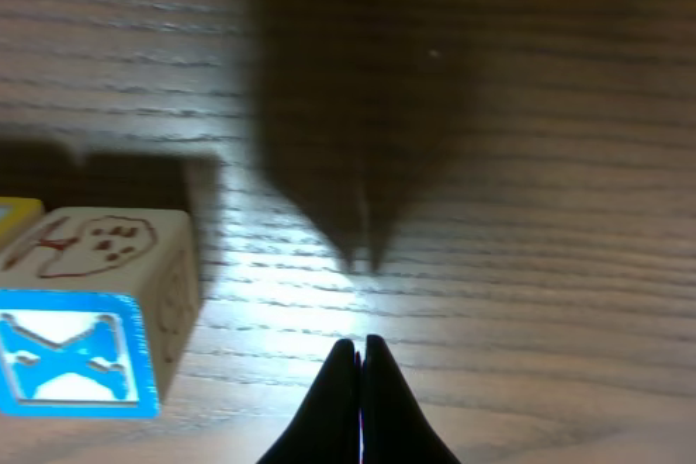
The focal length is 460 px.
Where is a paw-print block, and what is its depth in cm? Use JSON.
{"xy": [79, 307], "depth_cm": 7.5}
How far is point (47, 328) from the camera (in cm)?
7.7
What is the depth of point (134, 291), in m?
0.076
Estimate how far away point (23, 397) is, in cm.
8.2
